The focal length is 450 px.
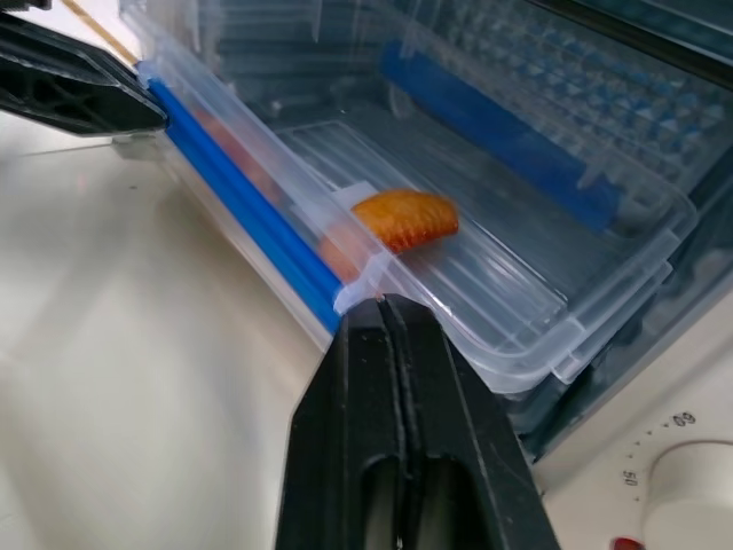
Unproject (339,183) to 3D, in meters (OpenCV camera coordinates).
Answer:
(-0.013, -0.052, 0.266)

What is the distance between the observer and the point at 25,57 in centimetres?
13.7

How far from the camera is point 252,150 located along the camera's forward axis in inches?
5.95

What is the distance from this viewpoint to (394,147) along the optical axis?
30.4 cm

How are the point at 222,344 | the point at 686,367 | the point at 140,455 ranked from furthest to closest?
the point at 222,344, the point at 140,455, the point at 686,367

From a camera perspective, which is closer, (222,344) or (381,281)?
(381,281)

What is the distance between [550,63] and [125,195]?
0.26m

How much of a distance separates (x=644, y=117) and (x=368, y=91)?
0.566 feet

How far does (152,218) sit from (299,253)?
0.518 feet

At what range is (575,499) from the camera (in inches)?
5.82

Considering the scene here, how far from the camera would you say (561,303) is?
233 millimetres

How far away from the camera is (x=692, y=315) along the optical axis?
0.12 meters

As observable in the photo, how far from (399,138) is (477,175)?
0.198 ft

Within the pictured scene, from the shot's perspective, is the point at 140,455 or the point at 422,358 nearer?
the point at 422,358

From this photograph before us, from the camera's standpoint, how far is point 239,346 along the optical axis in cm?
20.8

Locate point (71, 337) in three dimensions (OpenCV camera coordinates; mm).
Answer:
(-122, 28, 189)

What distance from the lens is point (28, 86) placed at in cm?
14.0

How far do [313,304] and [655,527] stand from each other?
11.5cm

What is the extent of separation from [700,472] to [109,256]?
0.25m

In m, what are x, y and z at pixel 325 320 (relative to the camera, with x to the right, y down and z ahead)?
(-0.010, 0.014, 0.128)

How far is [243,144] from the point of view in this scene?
0.15 m

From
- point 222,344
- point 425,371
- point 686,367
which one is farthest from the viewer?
point 222,344

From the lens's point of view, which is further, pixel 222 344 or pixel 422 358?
pixel 222 344
